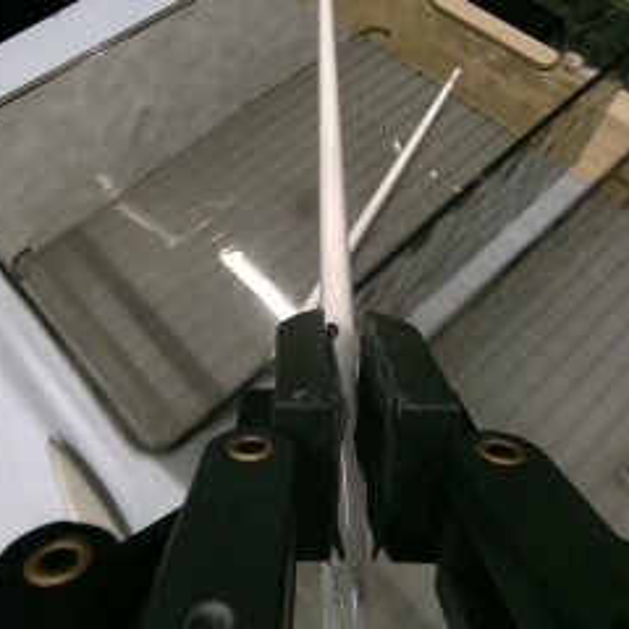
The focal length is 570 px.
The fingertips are 4.9 in off the work surface.
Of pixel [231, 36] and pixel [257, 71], pixel [231, 36] is higher.
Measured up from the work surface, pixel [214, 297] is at 0.0 in.
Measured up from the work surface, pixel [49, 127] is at 2.2 in.
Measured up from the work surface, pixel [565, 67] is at 1.3 in.
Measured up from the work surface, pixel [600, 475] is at 0.0 in.
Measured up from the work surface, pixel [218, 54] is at 1.6 in.
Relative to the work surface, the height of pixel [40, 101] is 2.7 in.
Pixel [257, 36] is 1.4 in above the work surface.
